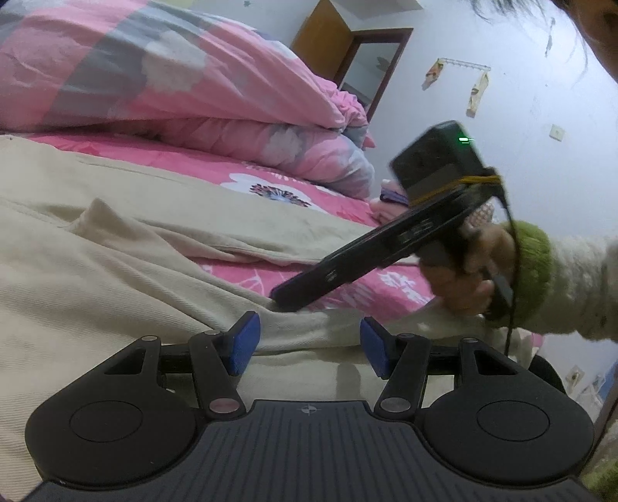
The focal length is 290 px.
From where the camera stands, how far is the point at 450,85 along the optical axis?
5.193ft

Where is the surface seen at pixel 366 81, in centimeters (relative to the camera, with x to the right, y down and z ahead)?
(62.1, -190.0, 275.0)

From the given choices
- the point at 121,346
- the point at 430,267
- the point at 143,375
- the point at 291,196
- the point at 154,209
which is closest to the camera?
the point at 143,375

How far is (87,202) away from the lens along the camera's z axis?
0.619 ft

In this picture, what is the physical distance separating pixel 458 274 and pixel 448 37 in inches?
92.40

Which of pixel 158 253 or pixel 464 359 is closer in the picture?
pixel 464 359

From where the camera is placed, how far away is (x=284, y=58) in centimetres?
53.8

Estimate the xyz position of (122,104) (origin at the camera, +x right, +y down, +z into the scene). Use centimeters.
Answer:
(-33.0, -26.2, 38.0)

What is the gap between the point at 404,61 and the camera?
74.25 inches

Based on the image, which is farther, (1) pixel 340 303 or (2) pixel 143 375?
(1) pixel 340 303

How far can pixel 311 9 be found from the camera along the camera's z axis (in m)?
2.027

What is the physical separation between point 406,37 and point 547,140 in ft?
4.975

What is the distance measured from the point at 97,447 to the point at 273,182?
63.3 cm

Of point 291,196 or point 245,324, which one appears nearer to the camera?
point 245,324

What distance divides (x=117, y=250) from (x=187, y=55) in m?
0.444

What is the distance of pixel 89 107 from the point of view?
33.4cm

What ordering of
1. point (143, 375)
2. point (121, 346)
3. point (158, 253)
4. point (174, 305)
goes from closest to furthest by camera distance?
point (143, 375)
point (121, 346)
point (174, 305)
point (158, 253)

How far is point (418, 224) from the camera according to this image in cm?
16.2

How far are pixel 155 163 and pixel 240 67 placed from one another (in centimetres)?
26.0

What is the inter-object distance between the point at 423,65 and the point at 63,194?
7.747ft

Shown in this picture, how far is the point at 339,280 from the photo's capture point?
168 millimetres

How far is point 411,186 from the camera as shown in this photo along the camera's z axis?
24.7 cm

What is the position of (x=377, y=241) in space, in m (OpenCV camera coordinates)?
(0.038, -0.007, 0.162)
